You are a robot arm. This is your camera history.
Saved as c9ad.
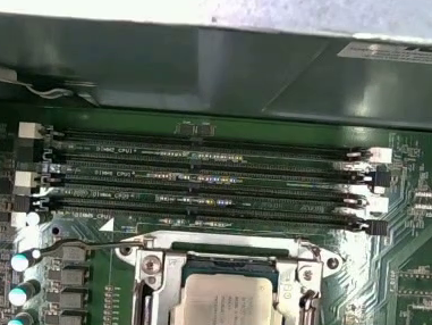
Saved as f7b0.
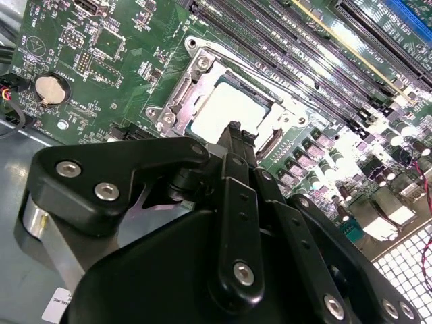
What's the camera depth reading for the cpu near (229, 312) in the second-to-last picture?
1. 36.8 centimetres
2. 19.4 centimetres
2
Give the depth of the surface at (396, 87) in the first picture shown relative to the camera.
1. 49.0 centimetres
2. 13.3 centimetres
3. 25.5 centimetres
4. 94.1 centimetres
2
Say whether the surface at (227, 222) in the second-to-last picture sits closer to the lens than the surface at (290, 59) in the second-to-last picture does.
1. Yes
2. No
2
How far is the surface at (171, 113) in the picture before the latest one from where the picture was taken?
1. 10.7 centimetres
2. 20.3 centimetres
2
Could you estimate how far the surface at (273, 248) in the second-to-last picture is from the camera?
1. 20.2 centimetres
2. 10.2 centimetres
1
